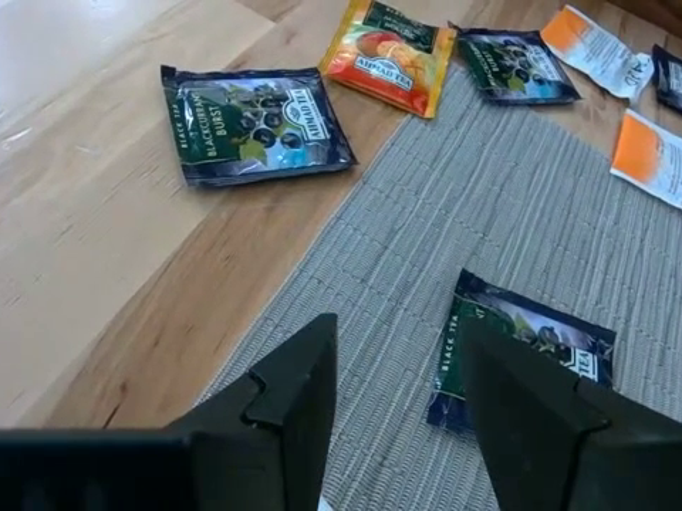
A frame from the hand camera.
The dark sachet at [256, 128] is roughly 7.2 cm across.
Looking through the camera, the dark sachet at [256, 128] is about 20.2 cm away.
